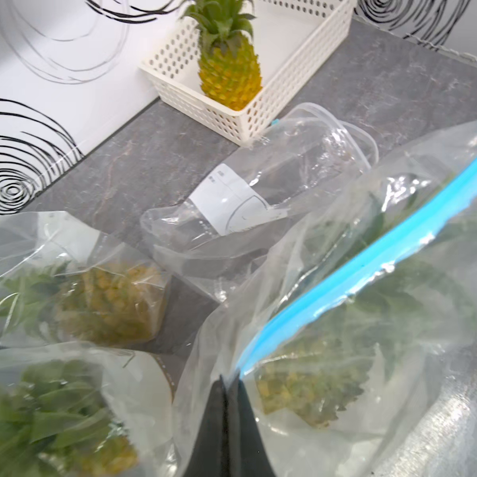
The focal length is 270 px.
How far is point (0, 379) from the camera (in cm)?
17.9
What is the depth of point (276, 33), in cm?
55.6
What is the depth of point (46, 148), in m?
0.520
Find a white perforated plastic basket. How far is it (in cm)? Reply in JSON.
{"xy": [301, 28], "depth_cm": 54.5}
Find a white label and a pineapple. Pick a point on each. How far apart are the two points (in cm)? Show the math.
White label: pixel (225, 199), depth ≈ 36.4 cm
Pineapple: pixel (230, 70), depth ≈ 38.9 cm
Difference across the image ≈ 18.1 cm
Depth difference = 38.9 - 36.4 = 2.5 cm
Total distance = √(difference across the image² + depth difference²) = √(18.1² + 2.5²) = 18.3 cm
